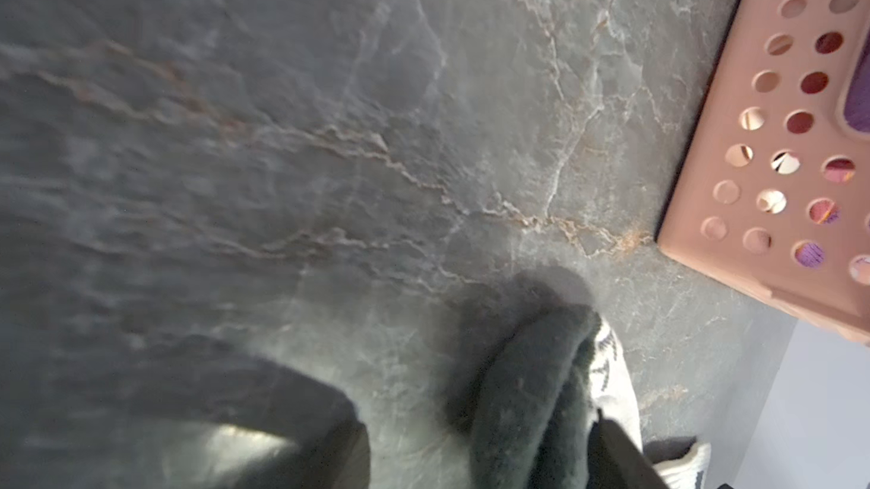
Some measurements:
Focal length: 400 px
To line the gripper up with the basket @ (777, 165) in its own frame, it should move 11.7 cm to the right and 3.6 cm up.
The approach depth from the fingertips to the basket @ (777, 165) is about 8.3 cm.
